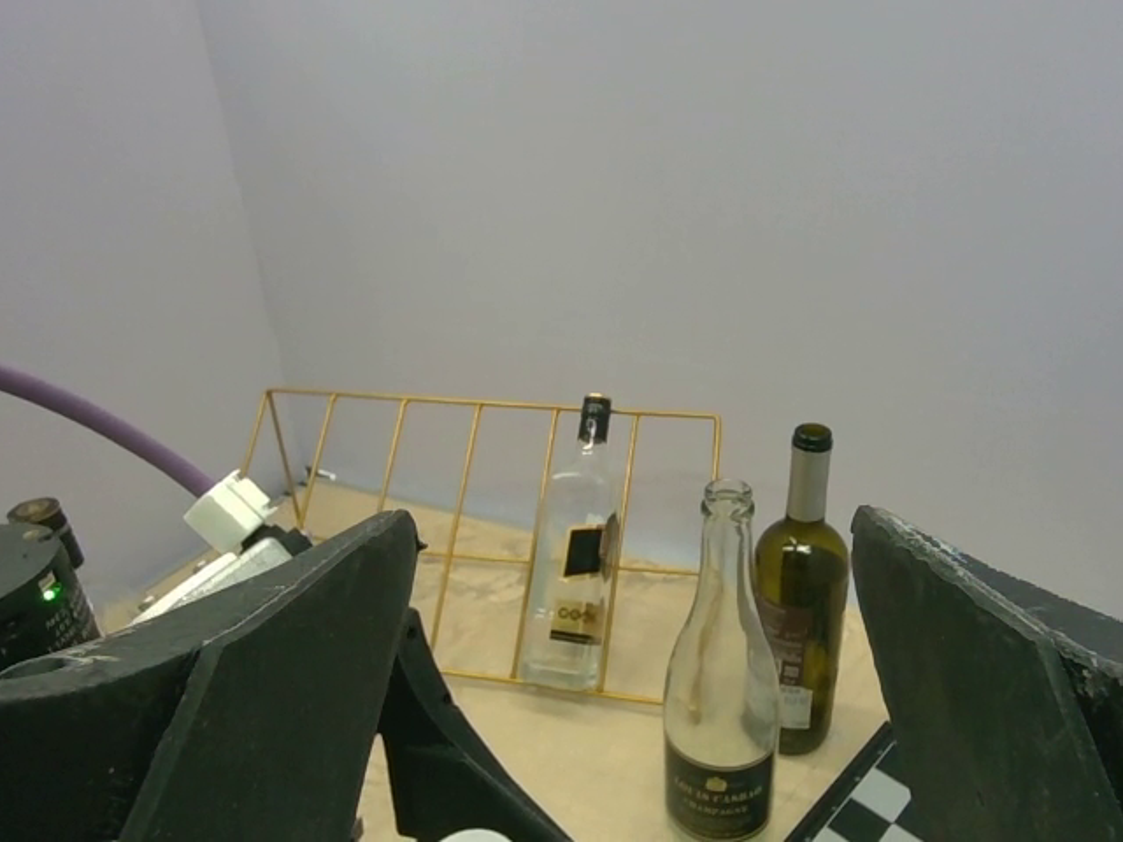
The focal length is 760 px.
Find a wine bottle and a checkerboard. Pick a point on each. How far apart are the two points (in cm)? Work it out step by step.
Wine bottle: at (722, 702), depth ≈ 49.7 cm
Checkerboard: at (876, 806), depth ≈ 57.5 cm
Difference in the image plane ≈ 16.6 cm
Depth difference = 57.5 − 49.7 = 7.8 cm
Straight-line distance = √(difference in the image plane² + depth difference²) = √(16.6² + 7.8²) = 18.3 cm
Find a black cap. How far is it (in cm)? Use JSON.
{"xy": [809, 437], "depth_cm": 53.5}
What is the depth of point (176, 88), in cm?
86.8
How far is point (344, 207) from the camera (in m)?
0.923
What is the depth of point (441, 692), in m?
0.299
